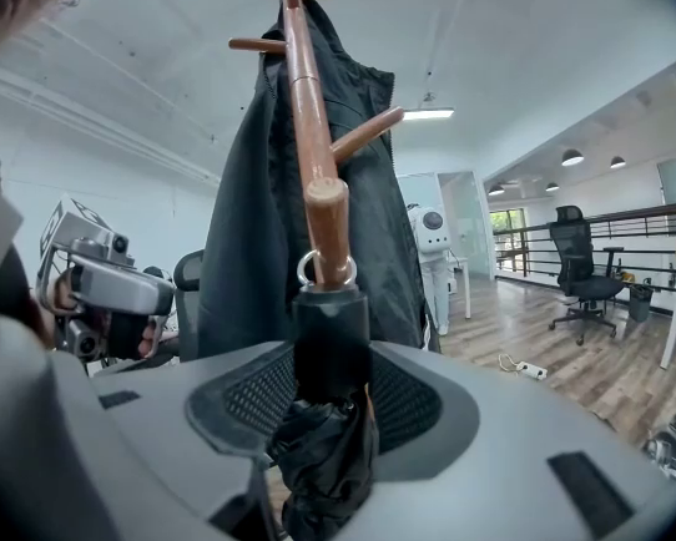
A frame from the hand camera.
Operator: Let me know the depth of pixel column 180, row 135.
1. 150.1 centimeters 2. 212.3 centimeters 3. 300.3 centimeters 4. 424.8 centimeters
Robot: 2. 212.3 centimeters
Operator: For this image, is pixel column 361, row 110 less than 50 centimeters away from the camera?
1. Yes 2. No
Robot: 1. Yes
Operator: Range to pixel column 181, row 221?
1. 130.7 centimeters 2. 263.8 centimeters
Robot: 2. 263.8 centimeters
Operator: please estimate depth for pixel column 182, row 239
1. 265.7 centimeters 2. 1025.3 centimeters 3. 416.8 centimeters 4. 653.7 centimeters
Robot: 1. 265.7 centimeters
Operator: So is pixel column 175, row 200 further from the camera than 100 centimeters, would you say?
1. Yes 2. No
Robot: 1. Yes
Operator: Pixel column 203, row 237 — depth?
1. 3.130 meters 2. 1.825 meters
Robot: 1. 3.130 meters
